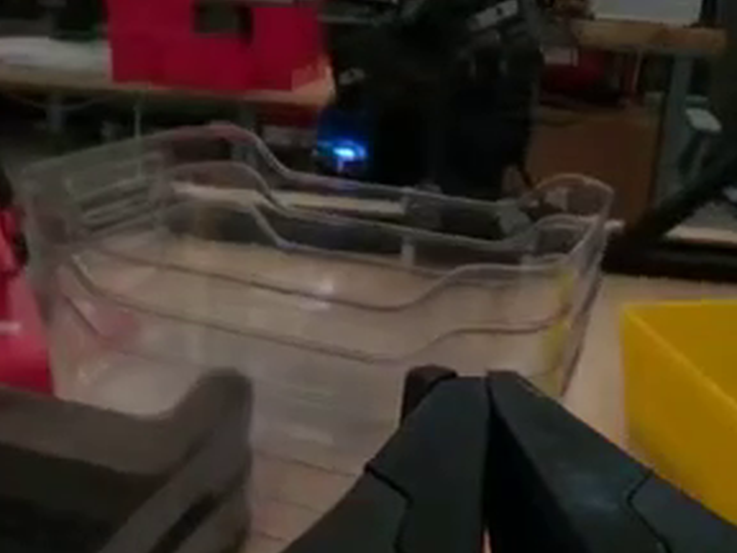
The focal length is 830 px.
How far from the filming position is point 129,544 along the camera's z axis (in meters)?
0.209

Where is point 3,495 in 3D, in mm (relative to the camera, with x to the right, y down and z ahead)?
(-138, 83, 322)

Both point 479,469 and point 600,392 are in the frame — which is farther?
point 600,392

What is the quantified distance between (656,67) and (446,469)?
2.816 meters

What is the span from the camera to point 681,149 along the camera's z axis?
2.713 metres

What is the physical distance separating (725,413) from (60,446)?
0.951ft

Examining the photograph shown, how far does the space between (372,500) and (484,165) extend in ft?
2.129

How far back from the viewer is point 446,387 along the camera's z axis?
0.098 m

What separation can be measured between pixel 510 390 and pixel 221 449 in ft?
0.583

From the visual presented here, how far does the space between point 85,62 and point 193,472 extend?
232.9 centimetres

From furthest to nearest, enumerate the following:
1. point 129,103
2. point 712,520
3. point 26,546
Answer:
1. point 129,103
2. point 26,546
3. point 712,520

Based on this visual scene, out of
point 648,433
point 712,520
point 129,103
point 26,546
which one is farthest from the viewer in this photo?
point 129,103

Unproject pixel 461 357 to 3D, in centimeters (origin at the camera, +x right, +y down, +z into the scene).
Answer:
(4.2, 3.6, 36.6)

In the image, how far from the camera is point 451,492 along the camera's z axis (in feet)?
0.232

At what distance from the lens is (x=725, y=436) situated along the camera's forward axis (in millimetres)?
384

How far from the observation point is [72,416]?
30.9 centimetres

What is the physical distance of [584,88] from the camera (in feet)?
9.168

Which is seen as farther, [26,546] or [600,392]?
[600,392]

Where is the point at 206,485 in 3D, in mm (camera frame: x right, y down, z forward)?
(-47, 60, 244)

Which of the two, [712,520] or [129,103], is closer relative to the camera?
[712,520]

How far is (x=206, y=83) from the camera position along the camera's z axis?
2.283m

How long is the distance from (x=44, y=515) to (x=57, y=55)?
234.5 centimetres

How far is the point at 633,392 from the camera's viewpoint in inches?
18.46
